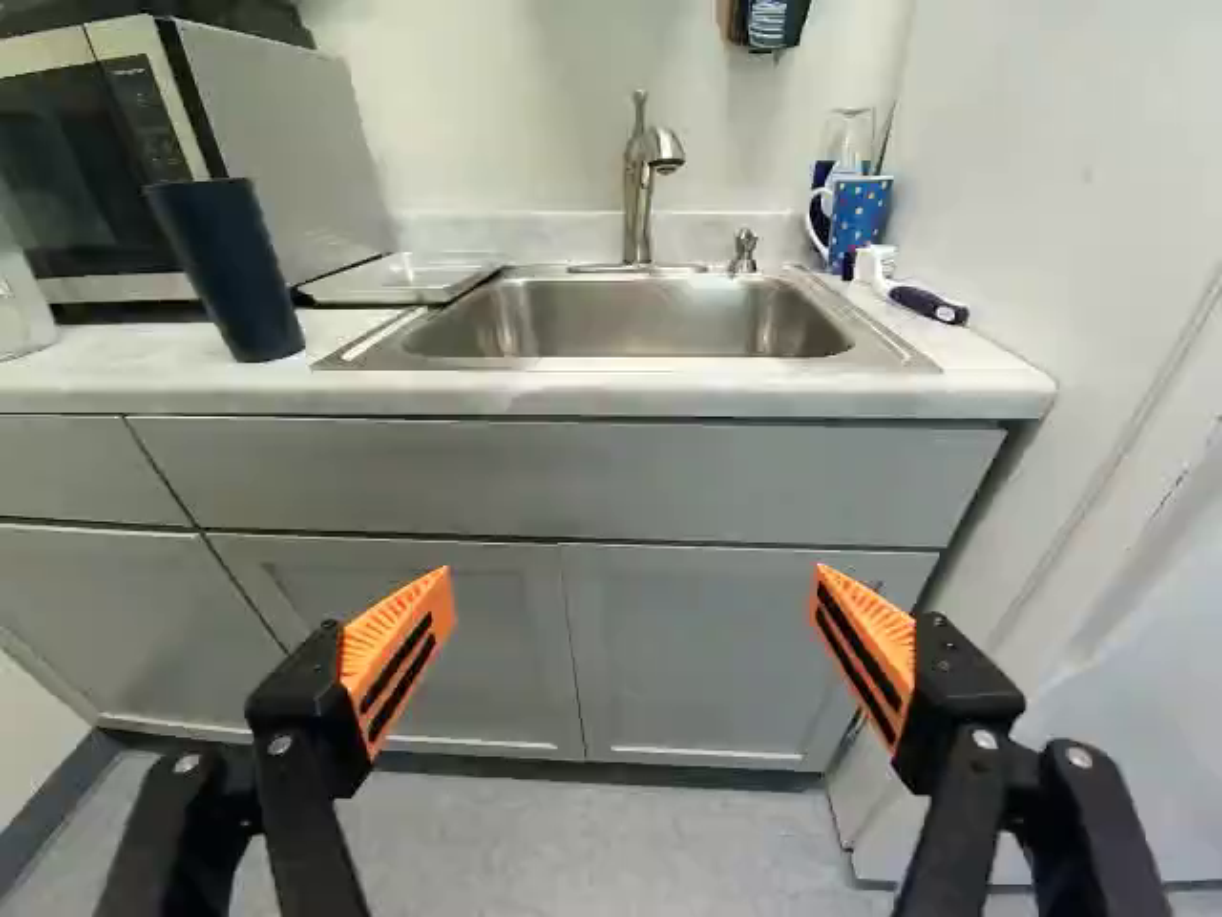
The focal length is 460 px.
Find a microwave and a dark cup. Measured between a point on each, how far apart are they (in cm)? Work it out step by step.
Microwave: pixel (287, 155), depth ≈ 59.2 cm
Dark cup: pixel (224, 268), depth ≈ 40.2 cm
Offset in the image plane ≈ 25.7 cm
Depth offset = 59.2 − 40.2 = 19.0 cm
Distance = √(offset in the image plane² + depth offset²) = √(25.7² + 19.0²) = 32.0 cm
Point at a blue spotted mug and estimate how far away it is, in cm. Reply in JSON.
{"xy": [863, 213], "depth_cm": 67.7}
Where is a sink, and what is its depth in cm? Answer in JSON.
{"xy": [621, 319], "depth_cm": 78.6}
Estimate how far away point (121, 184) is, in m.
0.484
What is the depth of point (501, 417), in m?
0.429
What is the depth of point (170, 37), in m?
0.424
